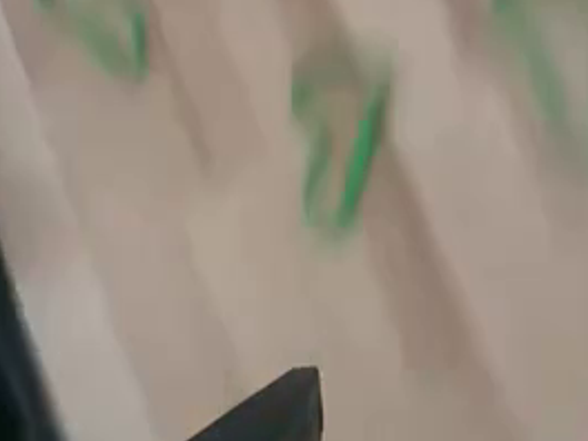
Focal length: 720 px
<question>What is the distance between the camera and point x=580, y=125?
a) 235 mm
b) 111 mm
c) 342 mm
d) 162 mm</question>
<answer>a</answer>
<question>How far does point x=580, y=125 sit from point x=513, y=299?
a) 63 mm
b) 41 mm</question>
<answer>a</answer>
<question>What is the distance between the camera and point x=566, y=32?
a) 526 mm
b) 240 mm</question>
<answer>b</answer>
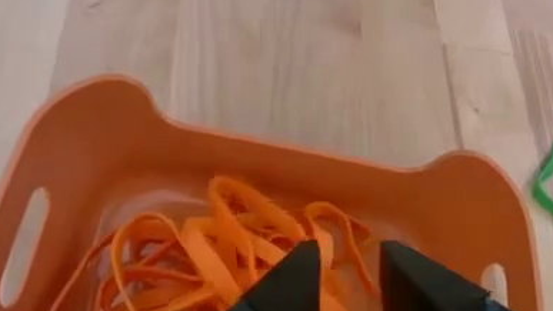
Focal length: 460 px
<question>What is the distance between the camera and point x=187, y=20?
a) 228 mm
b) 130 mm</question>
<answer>a</answer>
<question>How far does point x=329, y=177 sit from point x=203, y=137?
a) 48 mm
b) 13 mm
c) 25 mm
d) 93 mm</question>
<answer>a</answer>
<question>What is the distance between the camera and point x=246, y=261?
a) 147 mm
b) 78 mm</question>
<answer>a</answer>
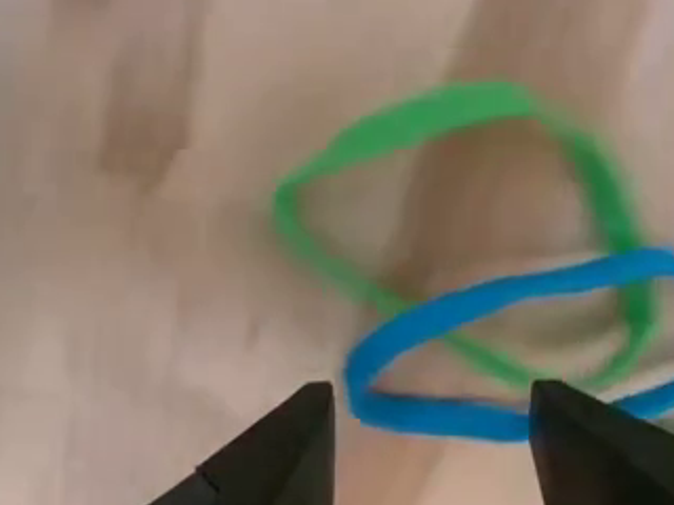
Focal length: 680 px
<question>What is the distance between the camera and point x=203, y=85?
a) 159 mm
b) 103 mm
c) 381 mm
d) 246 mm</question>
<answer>b</answer>
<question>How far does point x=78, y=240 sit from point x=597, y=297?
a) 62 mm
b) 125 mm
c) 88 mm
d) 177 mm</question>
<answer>c</answer>
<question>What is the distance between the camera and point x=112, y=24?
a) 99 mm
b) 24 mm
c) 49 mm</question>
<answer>a</answer>
